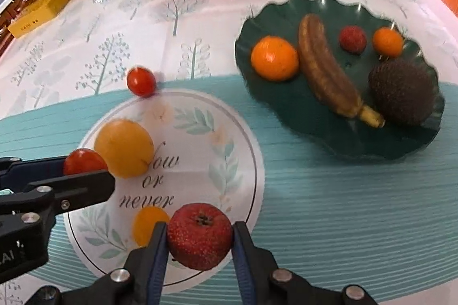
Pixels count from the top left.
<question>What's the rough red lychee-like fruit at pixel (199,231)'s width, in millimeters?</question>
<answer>Approximately 30 mm.</answer>
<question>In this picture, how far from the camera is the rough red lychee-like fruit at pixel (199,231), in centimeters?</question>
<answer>I'd say 10.6 cm.</answer>
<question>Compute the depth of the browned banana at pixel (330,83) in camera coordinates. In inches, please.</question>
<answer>7.1 in or so.</answer>
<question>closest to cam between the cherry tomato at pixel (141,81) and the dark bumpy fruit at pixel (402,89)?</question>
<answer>The dark bumpy fruit is the nearer one.</answer>
